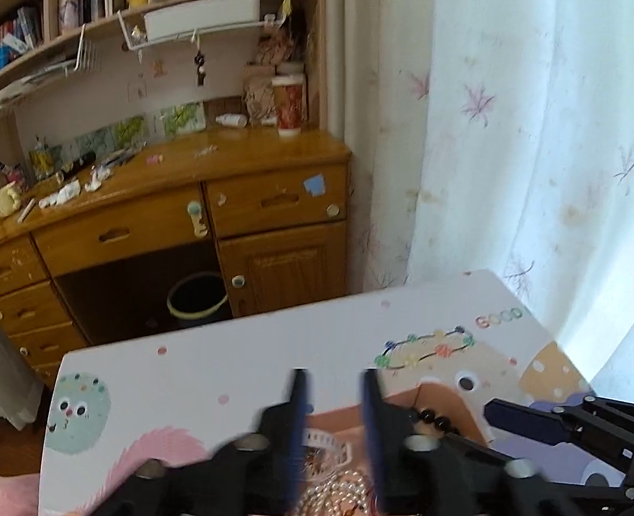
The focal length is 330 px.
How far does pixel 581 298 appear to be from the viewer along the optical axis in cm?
30.3

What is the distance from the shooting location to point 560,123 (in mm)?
276

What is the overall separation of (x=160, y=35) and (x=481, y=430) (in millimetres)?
1002

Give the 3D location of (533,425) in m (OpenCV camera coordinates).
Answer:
(0.120, 0.089, 0.136)

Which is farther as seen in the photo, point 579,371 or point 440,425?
point 579,371

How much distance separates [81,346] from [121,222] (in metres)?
0.479

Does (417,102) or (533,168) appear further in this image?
(417,102)

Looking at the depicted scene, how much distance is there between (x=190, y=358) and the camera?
0.356 m

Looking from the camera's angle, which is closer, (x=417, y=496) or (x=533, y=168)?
(x=417, y=496)

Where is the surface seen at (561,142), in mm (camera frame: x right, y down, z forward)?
(271, -140, 281)

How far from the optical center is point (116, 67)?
0.866m

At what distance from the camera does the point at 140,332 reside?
118.5 centimetres

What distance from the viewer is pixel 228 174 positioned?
0.694 metres

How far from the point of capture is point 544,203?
1.104 ft

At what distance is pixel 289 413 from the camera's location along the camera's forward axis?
0.303 ft

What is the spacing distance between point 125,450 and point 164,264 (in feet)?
3.237

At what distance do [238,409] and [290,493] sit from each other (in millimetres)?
267

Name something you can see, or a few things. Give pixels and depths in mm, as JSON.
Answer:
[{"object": "bench", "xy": [180, 378], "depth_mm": 333}]
